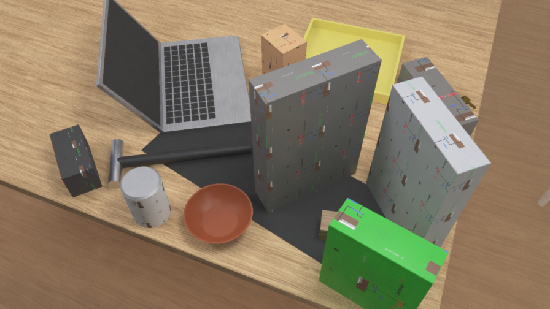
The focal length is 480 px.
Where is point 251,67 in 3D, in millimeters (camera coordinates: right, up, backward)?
(-59, 218, -1212)

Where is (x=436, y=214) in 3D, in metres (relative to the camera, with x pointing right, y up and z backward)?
(0.253, -0.095, -0.758)

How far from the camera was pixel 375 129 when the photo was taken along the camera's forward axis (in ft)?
3.575

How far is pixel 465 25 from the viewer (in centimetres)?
131.2

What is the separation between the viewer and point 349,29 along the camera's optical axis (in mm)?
1273

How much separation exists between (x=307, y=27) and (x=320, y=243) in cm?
64.2

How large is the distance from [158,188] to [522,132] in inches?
70.81

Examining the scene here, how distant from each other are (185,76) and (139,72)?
12.1cm

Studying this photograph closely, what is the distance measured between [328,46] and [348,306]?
68.1cm

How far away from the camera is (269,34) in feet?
3.282

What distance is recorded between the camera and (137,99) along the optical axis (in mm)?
1030

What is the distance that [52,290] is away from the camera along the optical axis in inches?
66.29

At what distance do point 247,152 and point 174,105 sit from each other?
224 mm

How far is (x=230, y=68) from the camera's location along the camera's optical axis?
46.92 inches

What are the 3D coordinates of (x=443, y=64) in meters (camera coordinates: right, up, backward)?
(0.425, 0.228, -1.220)

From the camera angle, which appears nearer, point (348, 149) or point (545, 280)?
point (348, 149)

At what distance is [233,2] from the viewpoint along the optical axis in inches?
54.17

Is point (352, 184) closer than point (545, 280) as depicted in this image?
Yes

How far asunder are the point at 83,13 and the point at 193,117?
52.9cm

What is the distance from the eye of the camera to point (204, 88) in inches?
45.27

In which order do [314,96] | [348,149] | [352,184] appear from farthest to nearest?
1. [352,184]
2. [348,149]
3. [314,96]

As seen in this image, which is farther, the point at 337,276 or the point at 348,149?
the point at 348,149

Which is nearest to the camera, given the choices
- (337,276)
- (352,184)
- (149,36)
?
(337,276)
